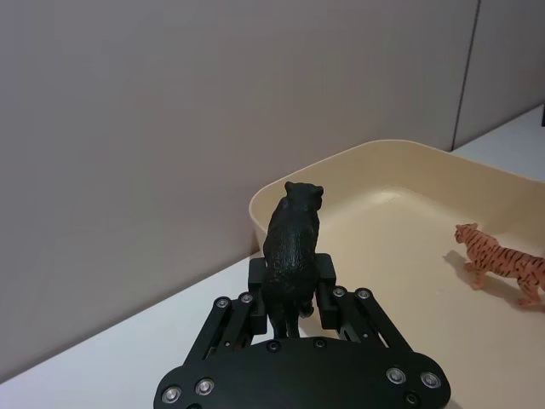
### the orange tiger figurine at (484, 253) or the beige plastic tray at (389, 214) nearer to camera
the orange tiger figurine

